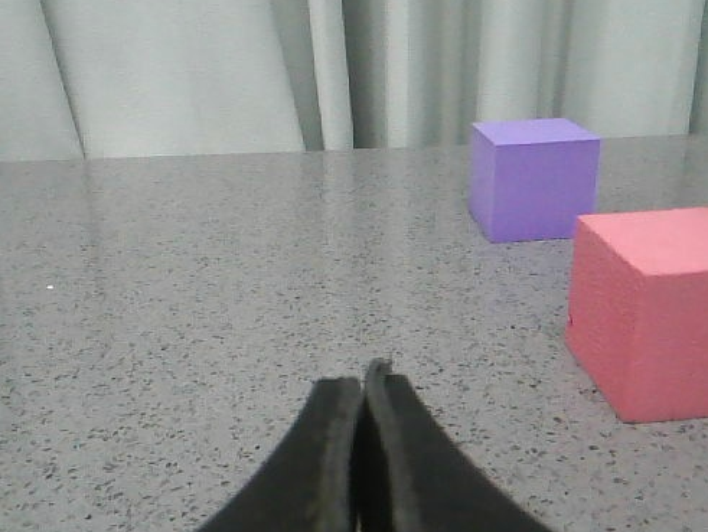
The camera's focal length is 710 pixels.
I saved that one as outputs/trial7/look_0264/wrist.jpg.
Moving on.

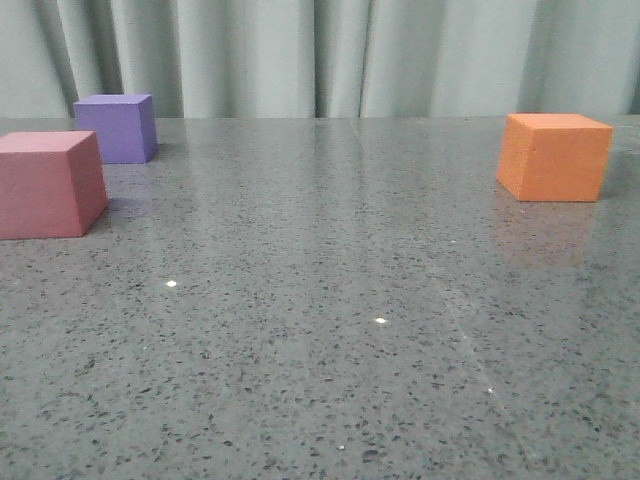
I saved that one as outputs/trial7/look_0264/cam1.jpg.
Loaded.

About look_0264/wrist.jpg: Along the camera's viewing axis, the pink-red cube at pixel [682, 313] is 9.4 inches out.
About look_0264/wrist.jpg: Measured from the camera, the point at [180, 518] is 8.7 inches away.
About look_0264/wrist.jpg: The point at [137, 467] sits 9.6 inches from the camera.
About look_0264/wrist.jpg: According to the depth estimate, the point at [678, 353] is 9.6 inches from the camera.
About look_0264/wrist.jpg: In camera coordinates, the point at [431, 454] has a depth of 3.5 inches.
